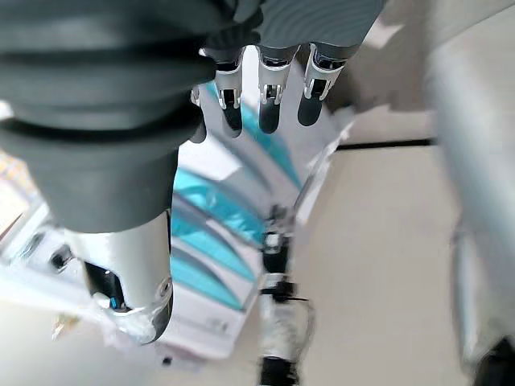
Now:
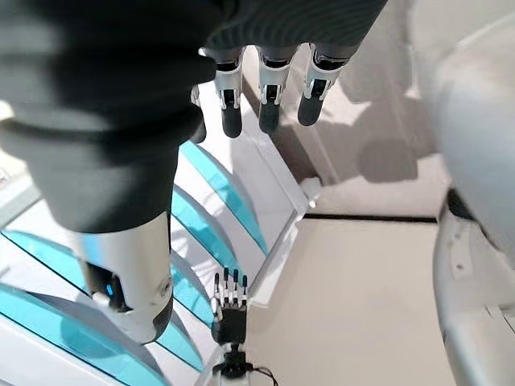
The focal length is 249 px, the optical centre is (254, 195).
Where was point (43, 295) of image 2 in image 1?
hidden
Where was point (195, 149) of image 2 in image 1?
hidden
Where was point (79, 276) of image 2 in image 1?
hidden
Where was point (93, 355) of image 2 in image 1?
hidden
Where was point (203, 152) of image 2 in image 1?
hidden
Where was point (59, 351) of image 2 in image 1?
hidden
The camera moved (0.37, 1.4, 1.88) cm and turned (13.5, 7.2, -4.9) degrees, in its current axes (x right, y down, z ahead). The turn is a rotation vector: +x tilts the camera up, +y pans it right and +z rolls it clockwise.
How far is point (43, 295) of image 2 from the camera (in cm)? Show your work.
Match in image 1: hidden, so can't triangulate
Estimated depth ≈ 40.9 cm
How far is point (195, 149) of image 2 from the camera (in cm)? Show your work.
Match in image 1: hidden, so can't triangulate
Estimated depth ≈ 60.0 cm
